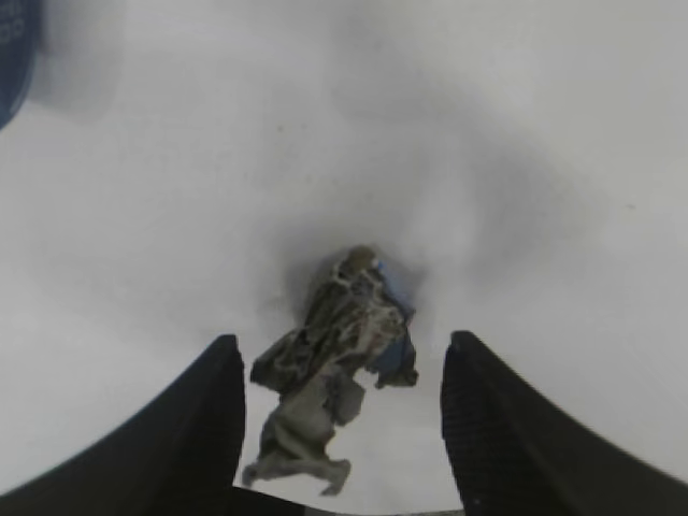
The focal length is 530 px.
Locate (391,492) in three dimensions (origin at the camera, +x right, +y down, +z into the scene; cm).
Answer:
(1.4, 8.0, 16.7)

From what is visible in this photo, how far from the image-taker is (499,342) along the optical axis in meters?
0.14

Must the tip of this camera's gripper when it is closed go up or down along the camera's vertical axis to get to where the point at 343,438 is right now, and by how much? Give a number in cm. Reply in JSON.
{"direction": "down", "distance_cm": 3.3}

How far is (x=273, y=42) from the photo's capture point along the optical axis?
101 millimetres

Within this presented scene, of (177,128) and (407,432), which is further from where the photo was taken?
(407,432)

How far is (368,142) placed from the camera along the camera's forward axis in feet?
0.36

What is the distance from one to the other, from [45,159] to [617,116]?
11.9cm

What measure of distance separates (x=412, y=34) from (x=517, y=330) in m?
0.08

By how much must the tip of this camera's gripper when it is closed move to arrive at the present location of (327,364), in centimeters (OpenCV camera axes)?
(-0.3, 0.1, -1.3)

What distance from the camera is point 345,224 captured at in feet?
0.39

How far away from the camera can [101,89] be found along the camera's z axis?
0.10m

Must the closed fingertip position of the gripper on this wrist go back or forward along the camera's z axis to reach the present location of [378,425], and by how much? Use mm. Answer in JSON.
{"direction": "forward", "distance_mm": 31}

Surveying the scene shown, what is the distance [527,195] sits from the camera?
117mm

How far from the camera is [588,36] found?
101 mm

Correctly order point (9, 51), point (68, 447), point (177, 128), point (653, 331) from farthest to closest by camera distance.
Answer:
point (68, 447)
point (653, 331)
point (177, 128)
point (9, 51)

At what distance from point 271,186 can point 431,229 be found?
3.8 centimetres

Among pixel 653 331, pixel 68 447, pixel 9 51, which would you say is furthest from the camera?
pixel 68 447

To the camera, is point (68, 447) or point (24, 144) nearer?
point (24, 144)

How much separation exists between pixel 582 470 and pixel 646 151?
0.240 ft

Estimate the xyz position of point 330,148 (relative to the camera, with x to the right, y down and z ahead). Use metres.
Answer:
(-0.003, -0.019, 0.111)

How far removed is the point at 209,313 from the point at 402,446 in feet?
0.23

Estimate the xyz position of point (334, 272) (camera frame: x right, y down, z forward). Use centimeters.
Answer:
(-0.3, 0.8, 12.2)

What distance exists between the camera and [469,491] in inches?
4.01

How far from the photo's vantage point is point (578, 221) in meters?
0.12

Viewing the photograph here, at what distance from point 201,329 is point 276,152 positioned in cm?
5.2

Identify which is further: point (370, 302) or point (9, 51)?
point (370, 302)

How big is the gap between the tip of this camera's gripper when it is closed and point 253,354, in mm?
30
